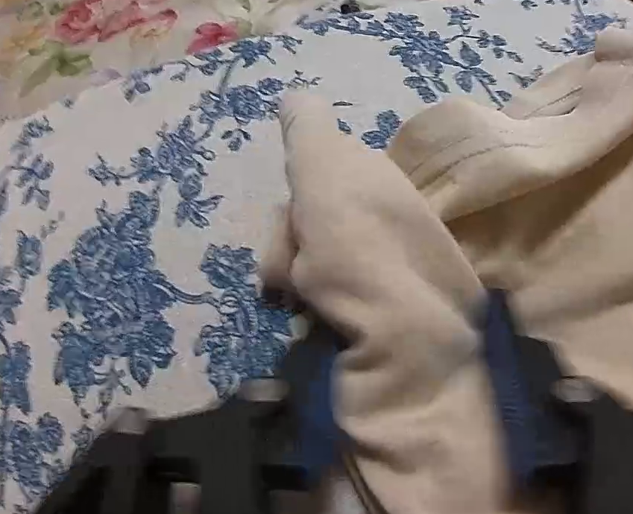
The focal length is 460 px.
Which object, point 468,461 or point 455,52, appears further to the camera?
point 455,52

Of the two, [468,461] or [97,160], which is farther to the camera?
[97,160]

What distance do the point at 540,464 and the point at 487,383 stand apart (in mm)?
38

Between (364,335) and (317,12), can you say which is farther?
(317,12)

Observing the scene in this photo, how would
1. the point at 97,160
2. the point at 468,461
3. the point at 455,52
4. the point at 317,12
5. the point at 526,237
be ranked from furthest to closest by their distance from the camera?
the point at 317,12 > the point at 455,52 > the point at 97,160 > the point at 526,237 > the point at 468,461

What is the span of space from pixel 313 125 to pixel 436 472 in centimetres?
9.6

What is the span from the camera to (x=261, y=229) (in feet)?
0.508

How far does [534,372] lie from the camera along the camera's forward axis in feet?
0.274

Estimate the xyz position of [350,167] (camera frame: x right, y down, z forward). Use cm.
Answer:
(0.8, -2.2, 11.2)

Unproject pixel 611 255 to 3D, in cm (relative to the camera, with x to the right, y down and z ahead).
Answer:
(8.1, 0.2, 10.8)

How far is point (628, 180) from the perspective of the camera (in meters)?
0.110

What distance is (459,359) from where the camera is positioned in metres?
0.105

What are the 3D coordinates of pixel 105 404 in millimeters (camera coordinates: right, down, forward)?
(-66, 46, 126)

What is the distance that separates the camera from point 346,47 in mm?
207

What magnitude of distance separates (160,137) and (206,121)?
0.82 inches

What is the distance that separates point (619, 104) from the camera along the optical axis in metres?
0.111

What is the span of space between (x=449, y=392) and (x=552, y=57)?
198 millimetres

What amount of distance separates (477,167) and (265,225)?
0.074 meters

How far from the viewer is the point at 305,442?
7.9 centimetres

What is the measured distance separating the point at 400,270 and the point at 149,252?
0.295 ft

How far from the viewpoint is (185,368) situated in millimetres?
132

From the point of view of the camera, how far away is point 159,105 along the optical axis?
0.188 meters

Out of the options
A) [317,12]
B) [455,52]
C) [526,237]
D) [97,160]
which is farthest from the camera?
[317,12]
